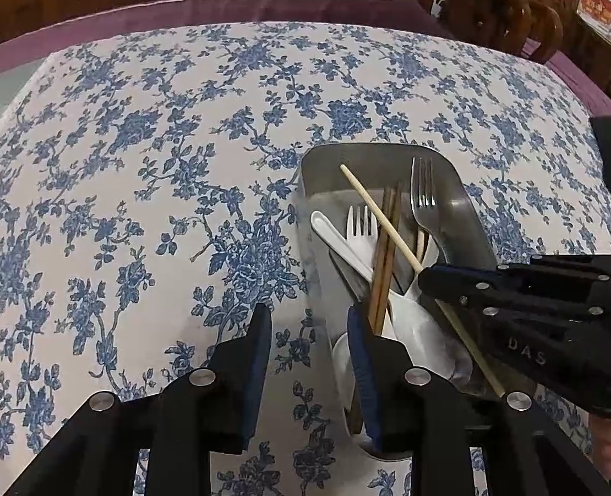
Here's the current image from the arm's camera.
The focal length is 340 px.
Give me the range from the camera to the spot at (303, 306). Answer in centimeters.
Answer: 23.0 cm
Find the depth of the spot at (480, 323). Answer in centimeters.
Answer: 13.8 cm
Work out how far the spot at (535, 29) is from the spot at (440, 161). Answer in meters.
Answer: 0.813 m
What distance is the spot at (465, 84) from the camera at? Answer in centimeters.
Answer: 42.8 cm
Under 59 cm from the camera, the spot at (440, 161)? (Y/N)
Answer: Y
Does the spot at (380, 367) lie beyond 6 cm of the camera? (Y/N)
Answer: Y
